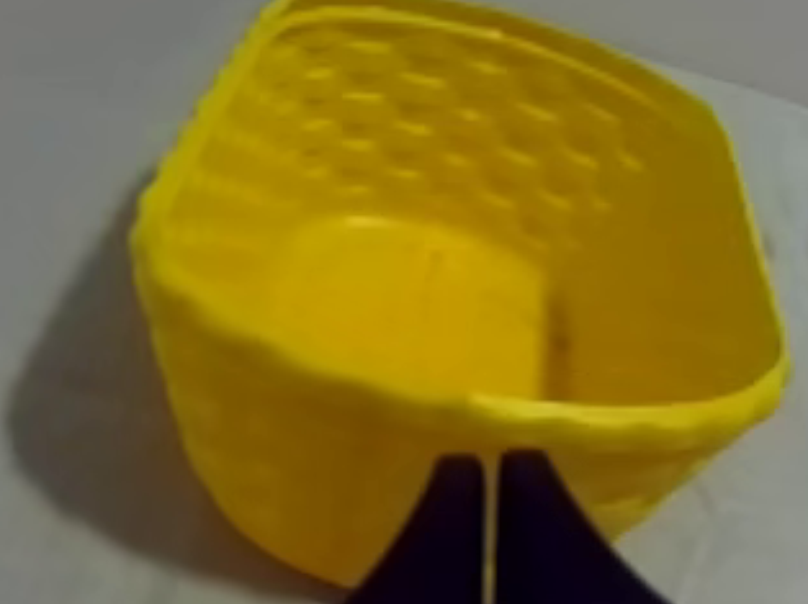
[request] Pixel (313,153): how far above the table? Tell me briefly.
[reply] Its height is 1.5 in.
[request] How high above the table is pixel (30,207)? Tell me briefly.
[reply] Its height is 0.0 in.
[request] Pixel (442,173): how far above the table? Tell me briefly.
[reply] Its height is 1.2 in.
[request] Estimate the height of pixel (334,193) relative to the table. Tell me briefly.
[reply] It's 0.7 in up.
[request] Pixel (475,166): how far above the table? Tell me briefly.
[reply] It's 1.5 in up.
